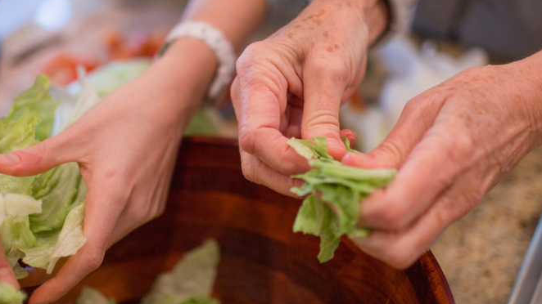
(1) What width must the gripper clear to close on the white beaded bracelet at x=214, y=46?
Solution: 54 mm
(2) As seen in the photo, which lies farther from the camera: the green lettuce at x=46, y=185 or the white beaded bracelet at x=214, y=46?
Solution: the white beaded bracelet
